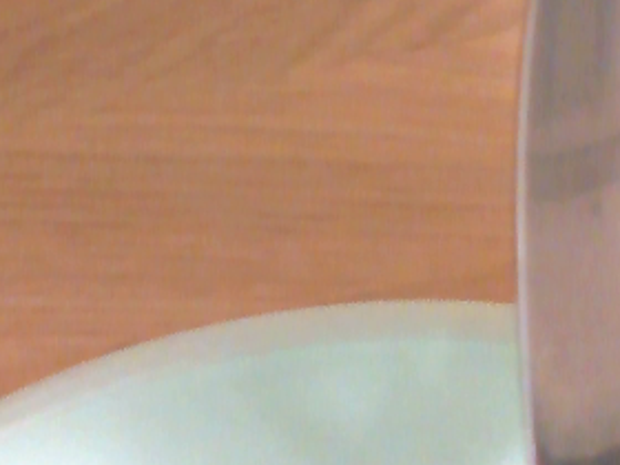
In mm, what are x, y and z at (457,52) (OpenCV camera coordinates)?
(30, -37, 278)

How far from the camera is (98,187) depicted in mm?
265

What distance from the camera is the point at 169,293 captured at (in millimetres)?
254

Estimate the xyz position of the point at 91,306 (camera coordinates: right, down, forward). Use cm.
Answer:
(-4.1, 1.4, 25.3)

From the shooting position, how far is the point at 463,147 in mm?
268

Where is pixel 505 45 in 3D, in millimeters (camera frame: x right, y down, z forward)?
(41, -39, 278)

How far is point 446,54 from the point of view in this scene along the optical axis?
27.8 cm

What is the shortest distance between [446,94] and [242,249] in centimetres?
5.4

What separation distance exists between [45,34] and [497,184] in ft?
0.327

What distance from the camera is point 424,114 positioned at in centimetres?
27.1

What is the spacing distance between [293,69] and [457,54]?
0.112 ft

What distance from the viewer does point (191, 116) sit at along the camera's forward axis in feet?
0.891

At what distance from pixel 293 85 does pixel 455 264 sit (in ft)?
0.167

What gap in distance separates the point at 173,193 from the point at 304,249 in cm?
2.8

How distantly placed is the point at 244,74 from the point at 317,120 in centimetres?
1.9

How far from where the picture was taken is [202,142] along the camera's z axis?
0.883ft

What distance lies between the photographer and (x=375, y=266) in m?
0.257

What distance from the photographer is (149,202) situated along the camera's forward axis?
0.263 m
